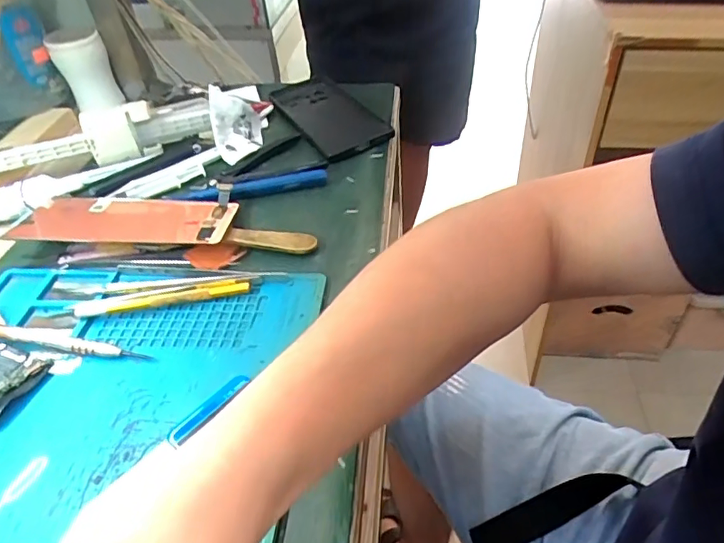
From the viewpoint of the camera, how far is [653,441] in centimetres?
50.2

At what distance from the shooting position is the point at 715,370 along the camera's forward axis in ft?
3.681

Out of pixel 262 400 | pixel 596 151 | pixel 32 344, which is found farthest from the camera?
pixel 596 151

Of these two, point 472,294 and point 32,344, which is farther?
point 32,344

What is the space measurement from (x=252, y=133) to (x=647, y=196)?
0.408 metres

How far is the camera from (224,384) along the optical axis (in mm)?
324

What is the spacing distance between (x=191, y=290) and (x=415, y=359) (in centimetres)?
21.2

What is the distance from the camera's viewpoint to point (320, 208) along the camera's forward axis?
0.445 meters

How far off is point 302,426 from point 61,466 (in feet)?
0.627

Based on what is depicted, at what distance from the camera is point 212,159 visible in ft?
1.701

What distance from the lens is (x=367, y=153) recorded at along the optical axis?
0.503 meters

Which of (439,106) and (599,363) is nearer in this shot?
(439,106)

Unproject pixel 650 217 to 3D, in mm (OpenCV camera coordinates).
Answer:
(148, -28, 253)

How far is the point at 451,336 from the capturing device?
0.793 feet

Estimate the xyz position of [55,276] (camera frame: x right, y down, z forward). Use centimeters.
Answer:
(-23.0, 0.4, 41.0)

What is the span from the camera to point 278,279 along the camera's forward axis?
0.387 meters

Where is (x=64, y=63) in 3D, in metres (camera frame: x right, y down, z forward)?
(-0.320, -0.226, 0.587)

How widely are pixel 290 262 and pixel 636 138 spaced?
59.7 cm

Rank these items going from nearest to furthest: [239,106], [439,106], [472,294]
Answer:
1. [472,294]
2. [239,106]
3. [439,106]

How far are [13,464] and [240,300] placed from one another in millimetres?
155

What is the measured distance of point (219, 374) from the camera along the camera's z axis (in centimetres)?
33.2

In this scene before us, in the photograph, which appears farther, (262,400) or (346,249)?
(346,249)

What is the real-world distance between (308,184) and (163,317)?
0.569 ft
